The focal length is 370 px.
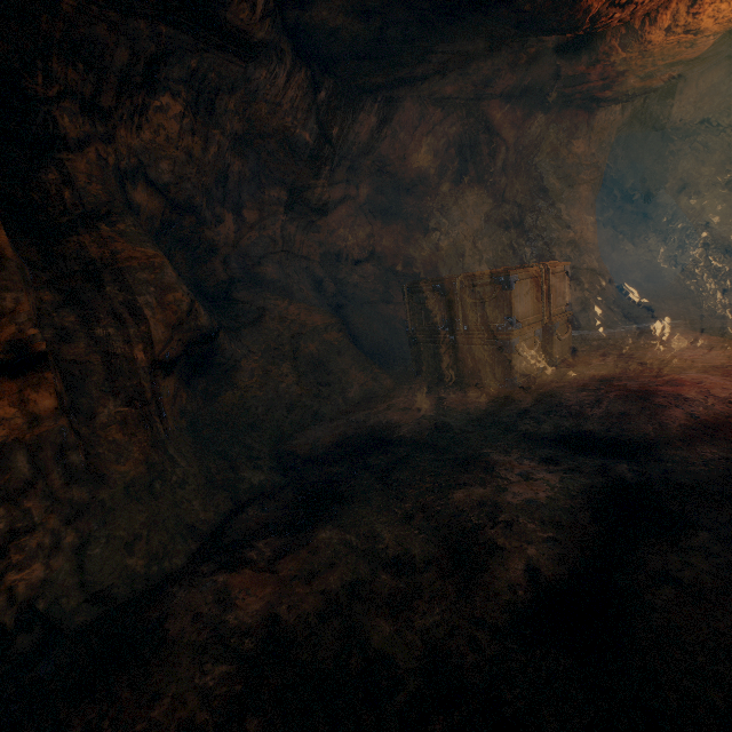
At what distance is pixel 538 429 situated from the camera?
3.97 meters

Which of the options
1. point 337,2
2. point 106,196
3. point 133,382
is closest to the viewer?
point 133,382

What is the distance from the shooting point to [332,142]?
20.8 feet

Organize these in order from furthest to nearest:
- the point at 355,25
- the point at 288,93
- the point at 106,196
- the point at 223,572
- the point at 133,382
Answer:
1. the point at 288,93
2. the point at 355,25
3. the point at 106,196
4. the point at 133,382
5. the point at 223,572

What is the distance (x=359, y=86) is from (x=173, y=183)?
3715 millimetres

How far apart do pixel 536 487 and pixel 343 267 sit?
692 centimetres

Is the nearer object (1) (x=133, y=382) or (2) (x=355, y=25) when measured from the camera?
(1) (x=133, y=382)

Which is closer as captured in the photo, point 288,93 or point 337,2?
point 337,2

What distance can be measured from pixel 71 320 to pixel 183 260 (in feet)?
10.1

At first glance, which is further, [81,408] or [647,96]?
[647,96]

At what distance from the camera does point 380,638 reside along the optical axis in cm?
190

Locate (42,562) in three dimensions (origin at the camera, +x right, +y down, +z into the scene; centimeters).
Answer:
(-189, 115, 215)

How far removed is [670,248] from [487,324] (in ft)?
60.6

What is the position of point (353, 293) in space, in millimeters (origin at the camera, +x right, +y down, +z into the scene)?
(-297, -1794, 9039)

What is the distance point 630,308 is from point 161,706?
11.7 meters

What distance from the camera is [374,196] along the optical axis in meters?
8.73

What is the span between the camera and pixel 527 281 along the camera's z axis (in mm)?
5500

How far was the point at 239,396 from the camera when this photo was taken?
4.91 m

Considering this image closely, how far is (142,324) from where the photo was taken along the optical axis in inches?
129

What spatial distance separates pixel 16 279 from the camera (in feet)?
6.62

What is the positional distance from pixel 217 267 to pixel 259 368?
2.07m

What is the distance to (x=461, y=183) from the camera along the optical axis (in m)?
9.06

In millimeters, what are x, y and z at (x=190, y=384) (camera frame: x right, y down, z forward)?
(-2172, 233, 4527)
